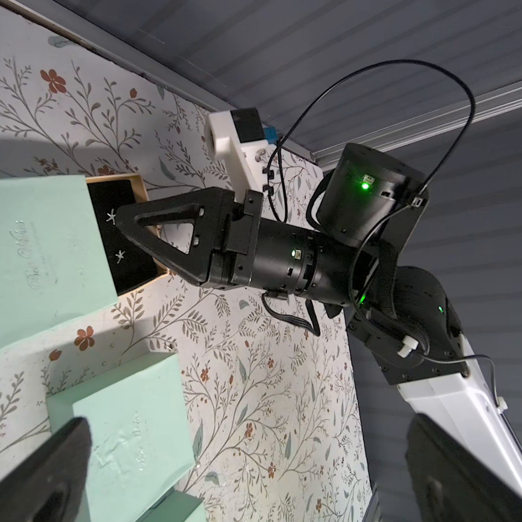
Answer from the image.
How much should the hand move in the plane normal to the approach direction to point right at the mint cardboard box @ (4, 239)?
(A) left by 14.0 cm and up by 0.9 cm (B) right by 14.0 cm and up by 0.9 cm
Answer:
A
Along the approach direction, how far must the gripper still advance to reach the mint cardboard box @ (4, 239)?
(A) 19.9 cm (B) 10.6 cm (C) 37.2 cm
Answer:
B
